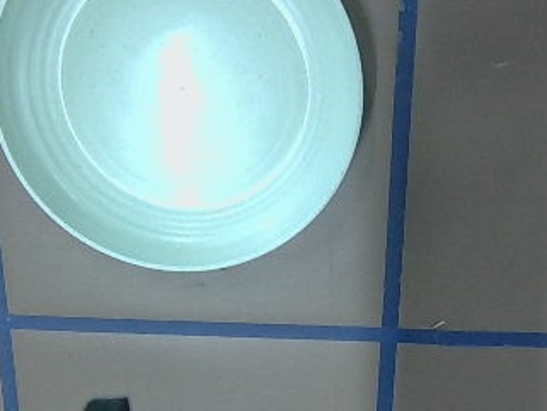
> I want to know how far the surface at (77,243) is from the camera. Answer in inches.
From the lens, the surface at (77,243) is about 18.7 in away.
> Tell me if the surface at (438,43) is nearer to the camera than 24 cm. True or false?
False.
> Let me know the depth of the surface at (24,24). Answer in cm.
Looking through the camera, the surface at (24,24) is about 42.1 cm away.
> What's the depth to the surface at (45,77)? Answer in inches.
From the lens, the surface at (45,77) is about 17.2 in away.
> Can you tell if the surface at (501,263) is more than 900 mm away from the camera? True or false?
False.
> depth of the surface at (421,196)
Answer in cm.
The surface at (421,196) appears at a camera distance of 44.8 cm.
